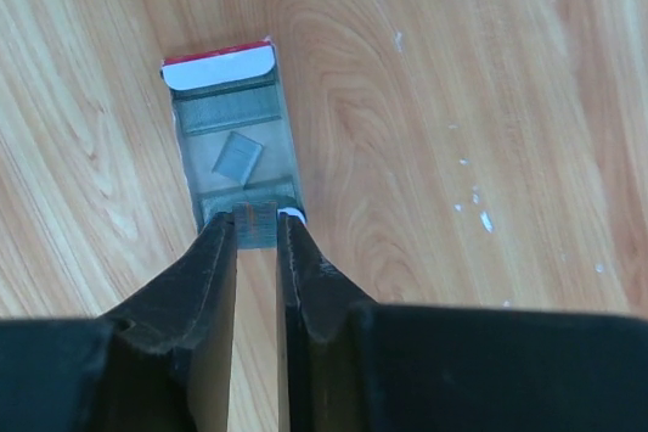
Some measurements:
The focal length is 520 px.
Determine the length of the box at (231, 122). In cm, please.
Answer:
7.3cm
